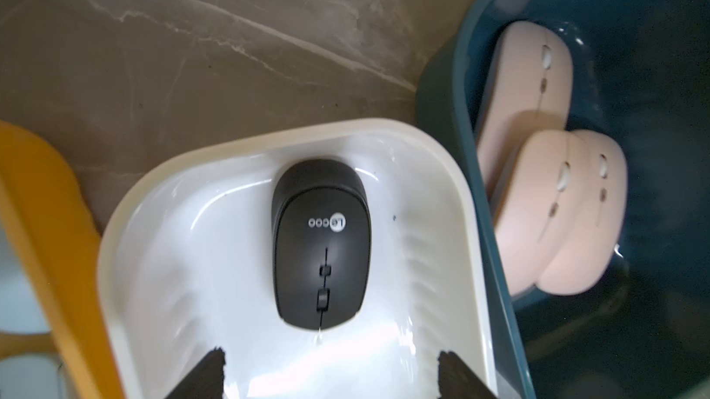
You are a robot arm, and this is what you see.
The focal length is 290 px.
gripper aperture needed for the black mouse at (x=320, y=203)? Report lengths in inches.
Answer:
~2 inches
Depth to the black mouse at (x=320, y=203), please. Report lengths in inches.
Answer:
~6 inches
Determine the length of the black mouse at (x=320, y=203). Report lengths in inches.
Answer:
~4 inches
